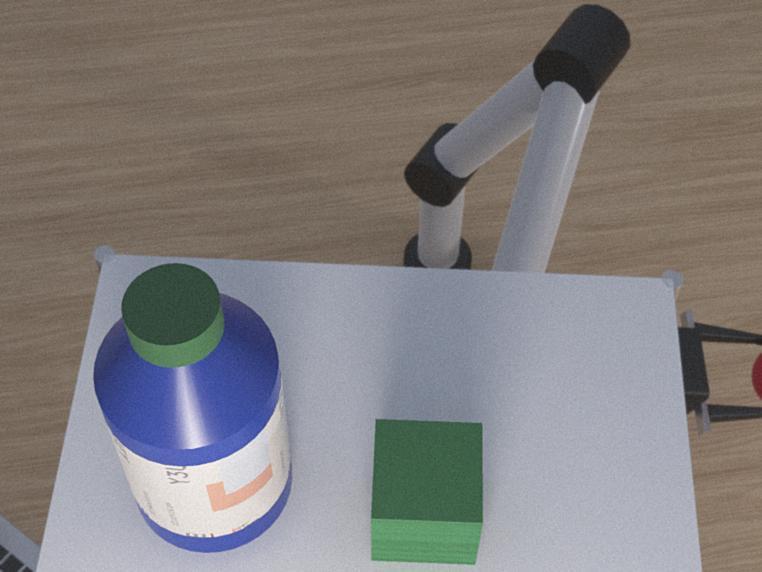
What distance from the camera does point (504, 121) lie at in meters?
1.001

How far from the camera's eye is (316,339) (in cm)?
51.3

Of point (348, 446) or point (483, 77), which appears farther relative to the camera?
point (483, 77)

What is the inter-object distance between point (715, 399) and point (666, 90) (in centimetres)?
40.2

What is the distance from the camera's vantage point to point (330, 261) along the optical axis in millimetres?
1278

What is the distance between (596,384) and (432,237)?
691 millimetres

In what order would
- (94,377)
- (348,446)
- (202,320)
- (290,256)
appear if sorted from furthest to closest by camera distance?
(290,256), (348,446), (94,377), (202,320)

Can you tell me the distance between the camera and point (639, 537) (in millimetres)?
465

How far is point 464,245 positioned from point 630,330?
28.91 inches

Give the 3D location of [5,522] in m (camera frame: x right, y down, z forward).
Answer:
(-0.336, 0.211, 1.102)

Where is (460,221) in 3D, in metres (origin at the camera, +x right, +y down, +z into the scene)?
(0.077, -0.062, 1.186)

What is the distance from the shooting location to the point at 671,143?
4.498ft

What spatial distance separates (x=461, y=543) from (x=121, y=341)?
0.470 ft

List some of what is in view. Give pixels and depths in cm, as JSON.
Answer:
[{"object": "cube", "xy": [427, 492], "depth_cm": 43.2}]

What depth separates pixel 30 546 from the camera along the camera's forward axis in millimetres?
1089

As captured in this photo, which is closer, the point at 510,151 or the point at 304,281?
the point at 304,281

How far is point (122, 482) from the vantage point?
1.561 ft

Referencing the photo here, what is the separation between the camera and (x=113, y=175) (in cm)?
134.0
